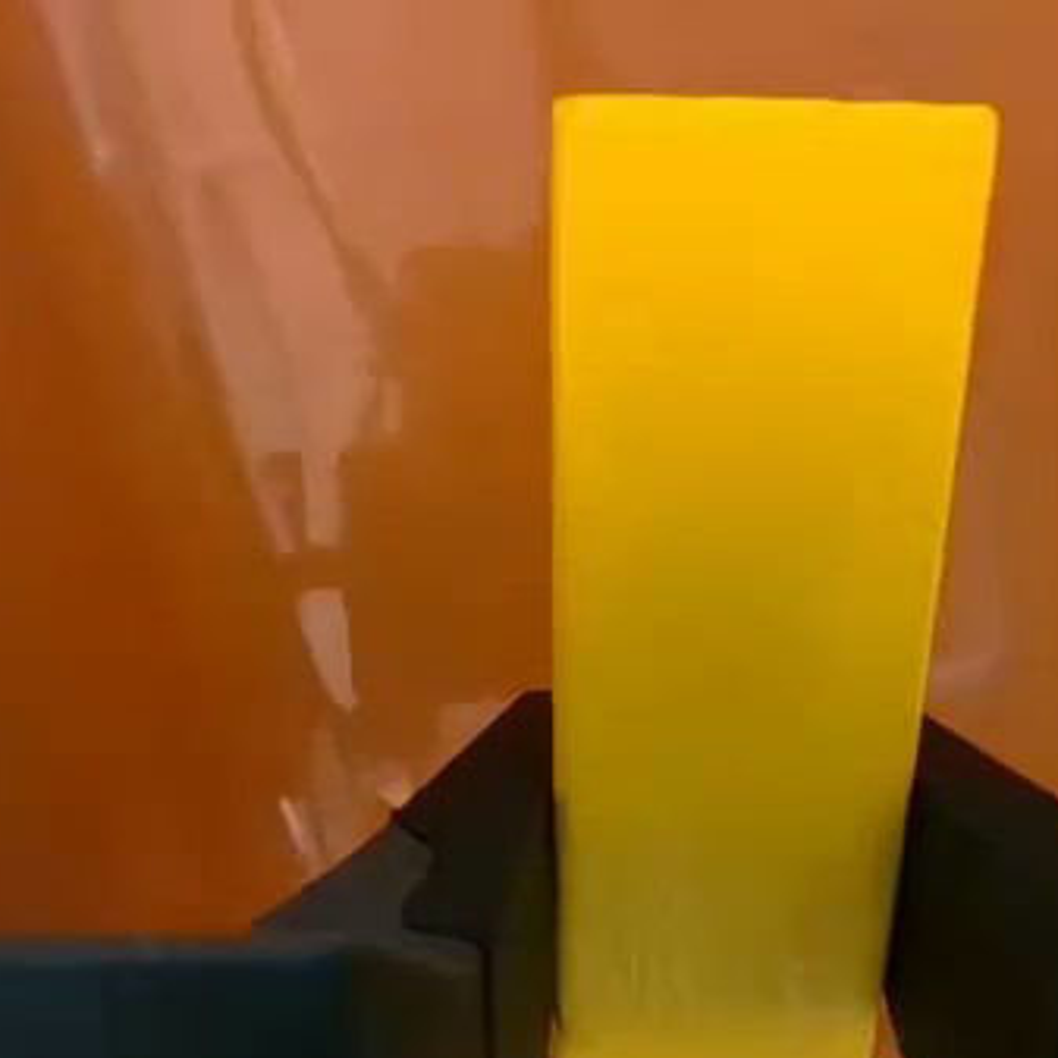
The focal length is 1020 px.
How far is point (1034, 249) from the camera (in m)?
0.144
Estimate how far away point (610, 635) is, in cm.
7.6
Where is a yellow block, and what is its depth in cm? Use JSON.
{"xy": [767, 218], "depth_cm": 6.6}
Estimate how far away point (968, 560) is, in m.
0.153
